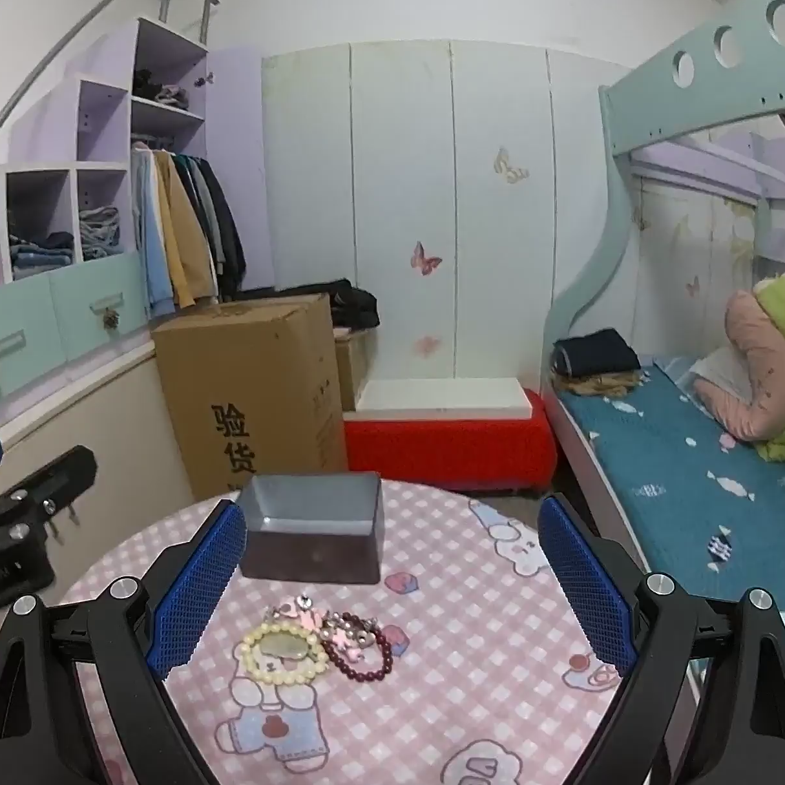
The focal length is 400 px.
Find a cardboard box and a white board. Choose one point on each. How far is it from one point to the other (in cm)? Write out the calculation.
Cardboard box: pixel (356, 345), depth ≈ 150.5 cm
White board: pixel (500, 83), depth ≈ 117.5 cm
Offset in the image plane ≈ 119.2 cm
Depth offset = 150.5 − 117.5 = 33.0 cm
Distance = √(offset in the image plane² + depth offset²) = √(119.2² + 33.0²) = 123.7 cm
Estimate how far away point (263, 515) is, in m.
0.44
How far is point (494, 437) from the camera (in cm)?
138.8
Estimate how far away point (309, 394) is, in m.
1.03
